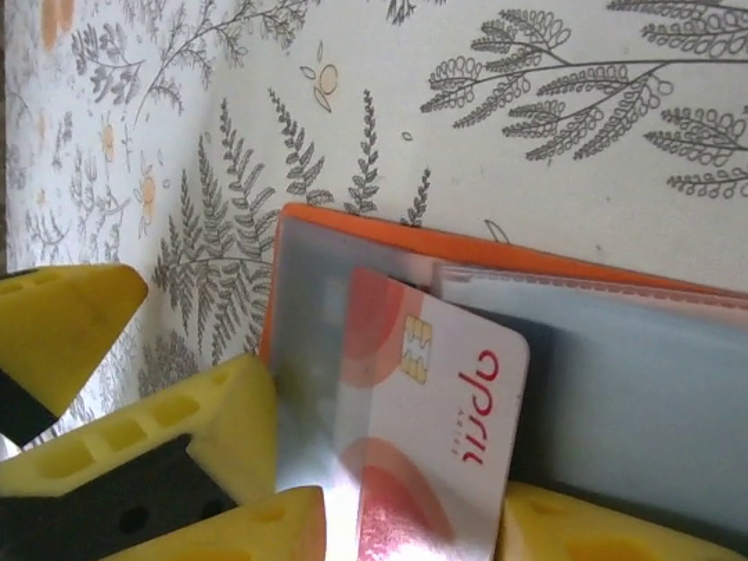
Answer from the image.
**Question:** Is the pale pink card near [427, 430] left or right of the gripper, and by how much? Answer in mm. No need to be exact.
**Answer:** Right by 3 millimeters

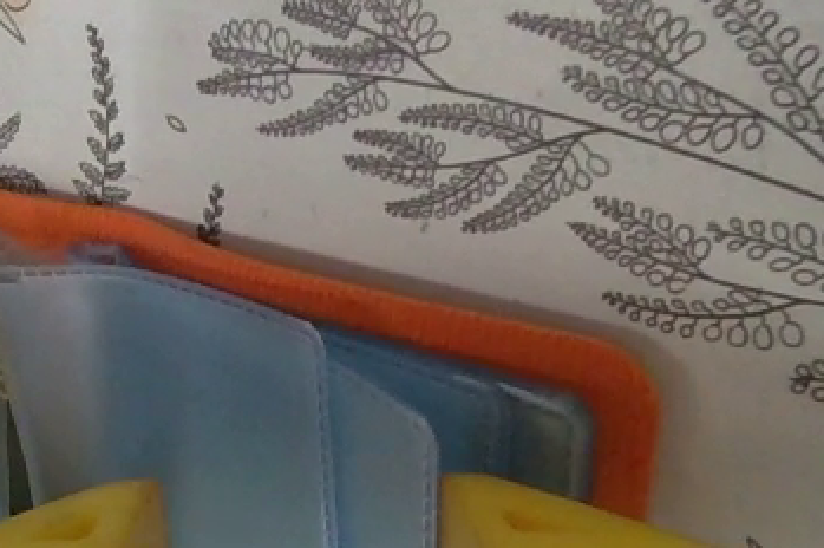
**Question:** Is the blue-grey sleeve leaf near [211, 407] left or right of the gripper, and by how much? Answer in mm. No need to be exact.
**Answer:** Left by 11 millimeters

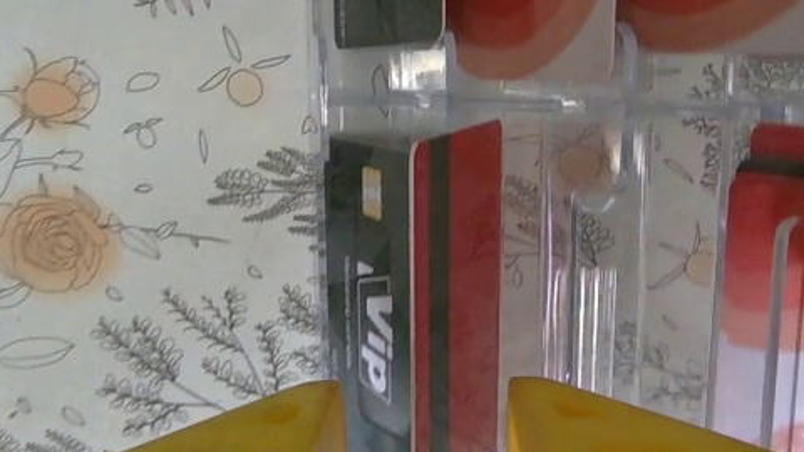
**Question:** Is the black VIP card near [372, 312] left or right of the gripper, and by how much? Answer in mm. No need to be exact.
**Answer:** Left by 11 millimeters

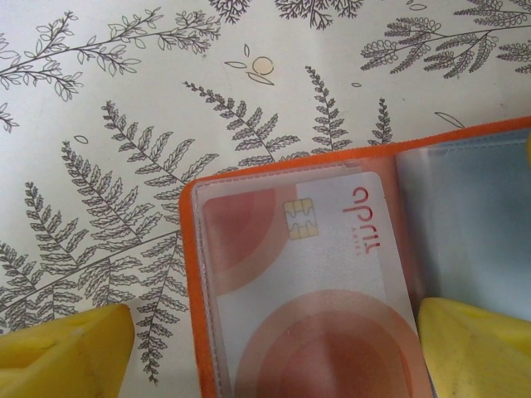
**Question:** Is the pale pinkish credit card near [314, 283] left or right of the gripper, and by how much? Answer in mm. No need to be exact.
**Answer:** Right by 12 millimeters

